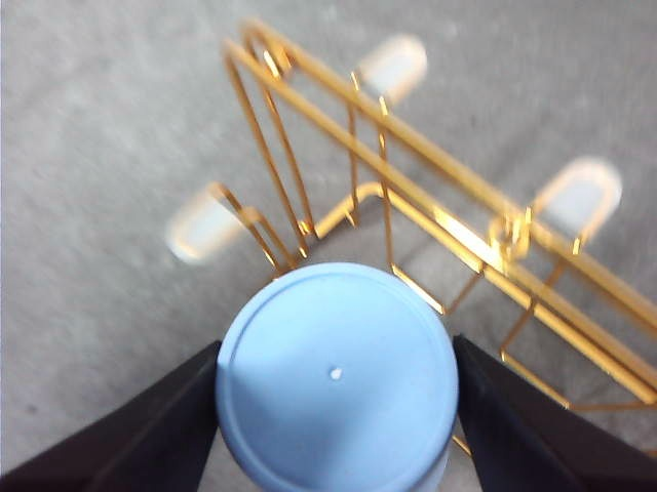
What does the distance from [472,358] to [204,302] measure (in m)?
0.232

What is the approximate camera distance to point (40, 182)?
0.363m

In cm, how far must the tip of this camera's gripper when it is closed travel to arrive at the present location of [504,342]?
17.7

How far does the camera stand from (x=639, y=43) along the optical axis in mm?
340

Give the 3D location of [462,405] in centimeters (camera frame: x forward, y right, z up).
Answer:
(11.0, 3.0, -3.8)

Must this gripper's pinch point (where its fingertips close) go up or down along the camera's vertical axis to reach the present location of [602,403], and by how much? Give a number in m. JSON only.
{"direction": "down", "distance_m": 0.057}

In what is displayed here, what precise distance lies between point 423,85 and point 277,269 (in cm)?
17.8

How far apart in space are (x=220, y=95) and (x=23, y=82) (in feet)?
0.619

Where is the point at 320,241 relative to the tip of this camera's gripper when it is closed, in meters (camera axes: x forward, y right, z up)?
(0.188, -0.012, 0.032)

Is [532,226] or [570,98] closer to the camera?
[532,226]

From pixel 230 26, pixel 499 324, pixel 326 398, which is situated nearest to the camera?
pixel 326 398

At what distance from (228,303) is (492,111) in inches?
9.03

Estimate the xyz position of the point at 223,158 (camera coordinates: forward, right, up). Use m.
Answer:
(0.350, -0.086, 0.065)

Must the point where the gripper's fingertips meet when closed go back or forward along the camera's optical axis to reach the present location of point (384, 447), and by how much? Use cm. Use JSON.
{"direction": "back", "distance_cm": 2.4}

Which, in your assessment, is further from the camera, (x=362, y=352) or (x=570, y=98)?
(x=570, y=98)

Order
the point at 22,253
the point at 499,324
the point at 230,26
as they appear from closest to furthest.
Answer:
the point at 499,324 → the point at 22,253 → the point at 230,26

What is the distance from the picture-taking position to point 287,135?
13.80 inches

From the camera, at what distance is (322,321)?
0.111m

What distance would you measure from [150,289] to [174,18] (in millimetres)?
254

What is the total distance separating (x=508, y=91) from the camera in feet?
1.112

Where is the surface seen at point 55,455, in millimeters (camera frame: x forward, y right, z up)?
(73, -44, -33)

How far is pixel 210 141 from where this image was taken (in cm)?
35.7

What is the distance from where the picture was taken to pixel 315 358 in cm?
10.8

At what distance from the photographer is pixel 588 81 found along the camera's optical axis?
0.333 meters

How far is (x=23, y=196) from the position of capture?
361mm

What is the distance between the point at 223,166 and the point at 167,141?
2.13 inches

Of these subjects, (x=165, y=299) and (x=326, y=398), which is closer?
(x=326, y=398)
